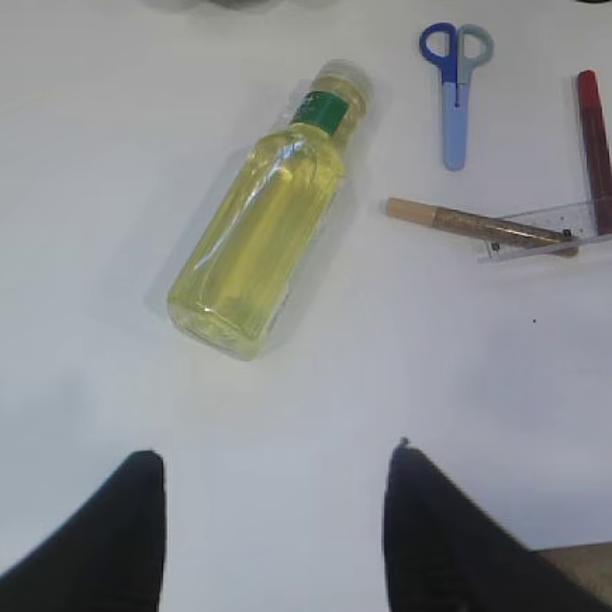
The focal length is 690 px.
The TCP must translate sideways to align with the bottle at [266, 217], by 3 mm to the left.
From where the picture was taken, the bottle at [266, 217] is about 405 mm away.
